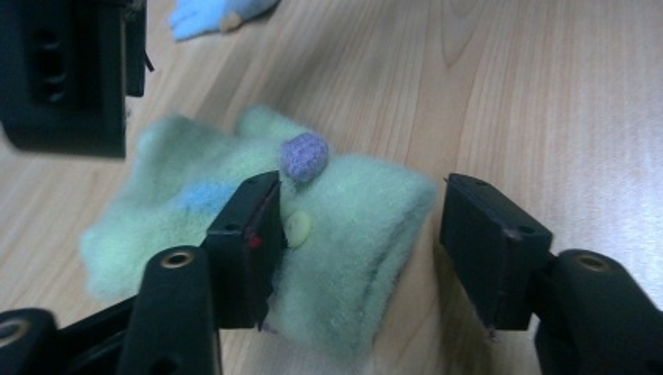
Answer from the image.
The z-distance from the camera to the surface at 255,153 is 10.6 centimetres.
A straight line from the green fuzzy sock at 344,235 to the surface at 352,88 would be 9.3 centimetres long.
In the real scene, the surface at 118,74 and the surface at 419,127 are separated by 10.8 centimetres, point to point.
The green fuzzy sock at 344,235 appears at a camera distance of 10.3 centimetres.
